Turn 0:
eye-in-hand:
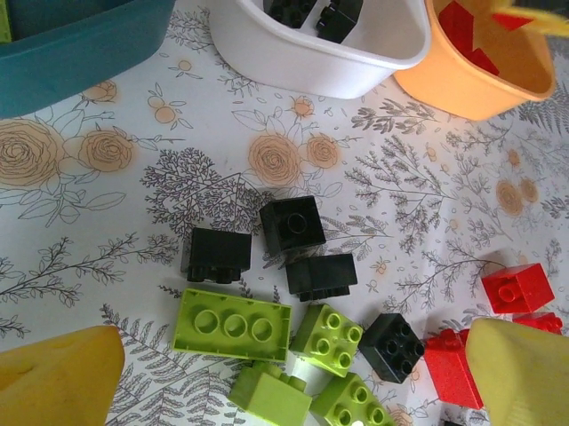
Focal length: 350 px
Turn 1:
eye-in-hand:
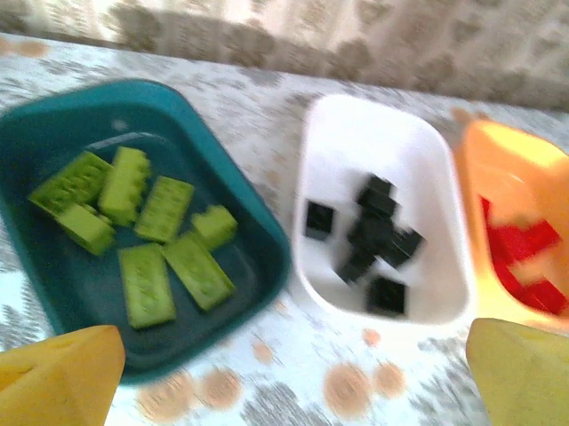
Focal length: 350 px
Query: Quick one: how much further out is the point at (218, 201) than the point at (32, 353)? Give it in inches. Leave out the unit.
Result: 10.3
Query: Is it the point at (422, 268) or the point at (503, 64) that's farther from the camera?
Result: point at (503, 64)
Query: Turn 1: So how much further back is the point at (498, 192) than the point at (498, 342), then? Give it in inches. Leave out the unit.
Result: 14.7
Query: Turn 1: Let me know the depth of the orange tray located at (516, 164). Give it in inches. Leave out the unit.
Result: 18.1
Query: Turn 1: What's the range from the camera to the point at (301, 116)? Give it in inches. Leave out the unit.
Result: 17.3
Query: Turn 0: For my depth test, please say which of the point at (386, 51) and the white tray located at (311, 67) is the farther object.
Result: point at (386, 51)
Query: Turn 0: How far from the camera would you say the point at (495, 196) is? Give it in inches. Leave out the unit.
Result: 13.5
